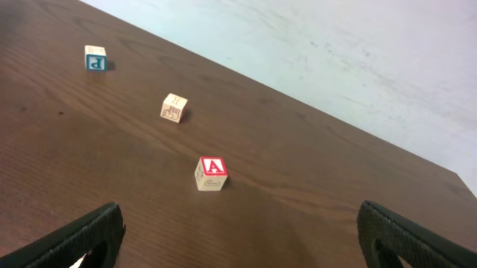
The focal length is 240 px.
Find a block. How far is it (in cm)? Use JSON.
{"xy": [211, 170], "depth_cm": 28.7}
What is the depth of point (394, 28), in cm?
51.4
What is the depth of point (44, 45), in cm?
40.6
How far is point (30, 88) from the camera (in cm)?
32.3
